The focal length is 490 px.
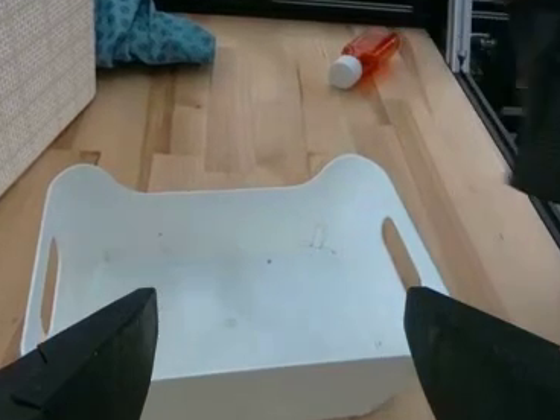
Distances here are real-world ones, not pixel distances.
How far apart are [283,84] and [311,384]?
36.5 cm

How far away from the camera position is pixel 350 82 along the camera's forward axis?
518 millimetres

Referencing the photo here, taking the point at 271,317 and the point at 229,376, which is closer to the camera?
the point at 229,376

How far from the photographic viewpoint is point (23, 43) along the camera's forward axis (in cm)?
32.6

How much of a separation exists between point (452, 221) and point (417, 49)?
0.29 metres

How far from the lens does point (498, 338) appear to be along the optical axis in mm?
80

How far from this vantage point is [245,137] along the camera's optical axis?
17.67 inches

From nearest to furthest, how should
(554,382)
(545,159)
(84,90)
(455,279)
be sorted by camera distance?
(554,382)
(545,159)
(455,279)
(84,90)

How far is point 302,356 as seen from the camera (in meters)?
0.30

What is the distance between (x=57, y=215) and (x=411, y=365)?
0.20 m

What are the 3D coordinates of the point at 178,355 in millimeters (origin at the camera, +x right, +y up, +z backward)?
(-60, -86, -286)

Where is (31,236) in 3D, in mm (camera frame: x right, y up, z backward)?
(-177, -19, -336)

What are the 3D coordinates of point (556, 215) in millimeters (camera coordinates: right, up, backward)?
(225, -5, -421)

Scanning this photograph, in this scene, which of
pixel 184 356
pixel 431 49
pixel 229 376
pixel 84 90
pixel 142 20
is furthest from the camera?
pixel 431 49

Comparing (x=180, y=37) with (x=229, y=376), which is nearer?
(x=229, y=376)

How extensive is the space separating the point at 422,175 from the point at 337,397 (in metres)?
0.25

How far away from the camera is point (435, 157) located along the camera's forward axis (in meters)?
0.46

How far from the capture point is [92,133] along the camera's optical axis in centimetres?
42.5

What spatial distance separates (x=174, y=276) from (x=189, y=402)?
0.12m

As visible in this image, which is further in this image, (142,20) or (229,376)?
(142,20)

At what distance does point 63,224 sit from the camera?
267 millimetres

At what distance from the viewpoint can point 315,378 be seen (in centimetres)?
21.8

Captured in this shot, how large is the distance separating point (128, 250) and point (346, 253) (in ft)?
0.49
